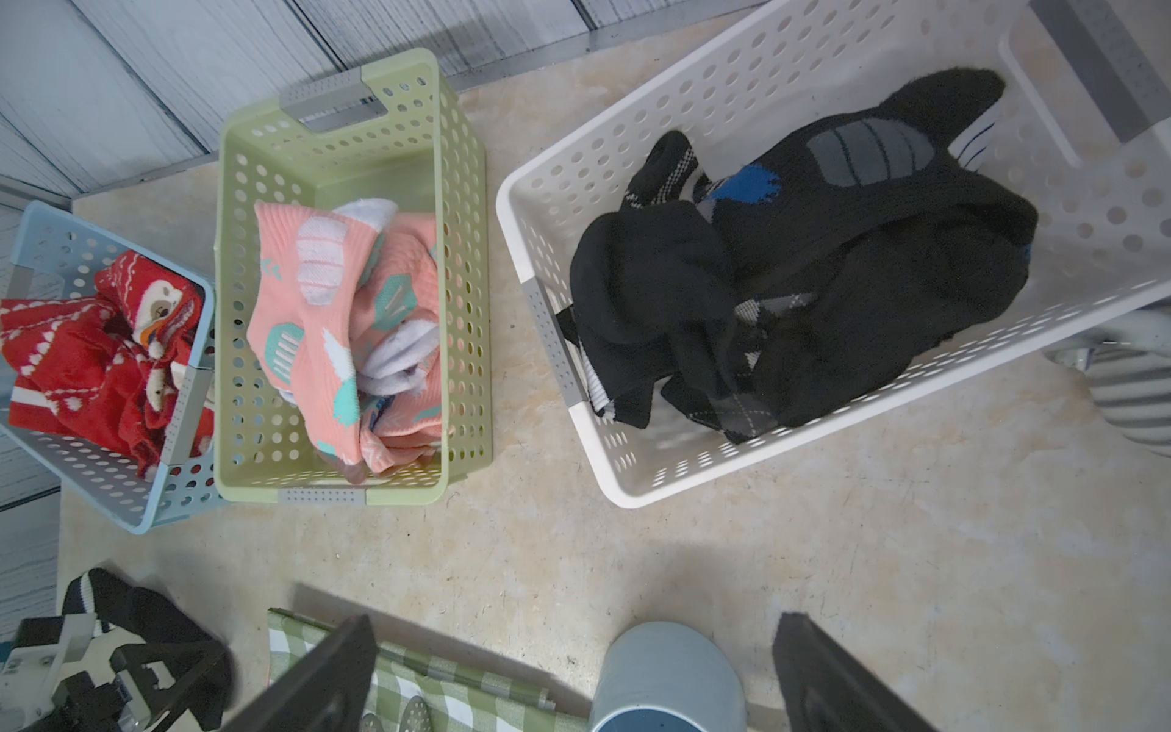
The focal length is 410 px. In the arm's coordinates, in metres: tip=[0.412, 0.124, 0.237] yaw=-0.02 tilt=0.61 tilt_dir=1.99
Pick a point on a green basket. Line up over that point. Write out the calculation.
Green basket: pixel (368, 133)
Going straight down, the gripper lands at: (651, 508)
Offset right in the image ≈ -0.249 m
Offset up in the image ≈ 0.277 m
Image right, in the arm's axes = (cos(yaw), sin(yaw)) = (cos(-0.02), sin(-0.02)) = (1.000, -0.020)
Image up, in the arm's axes = (-sin(yaw), cos(yaw)) = (0.020, 1.000)
Move = offset right × image right + offset up × image up = -0.249 × (1.000, -0.020) + 0.277 × (0.020, 1.000) = (-0.243, 0.282) m
Target = tip + move = (0.412, 0.124) + (-0.243, 0.282) = (0.169, 0.406) m
Distance to move = √((-0.243)² + 0.282²) = 0.372 m
Already lined up (within 0.02 m)? 0.372 ≥ 0.02, so no
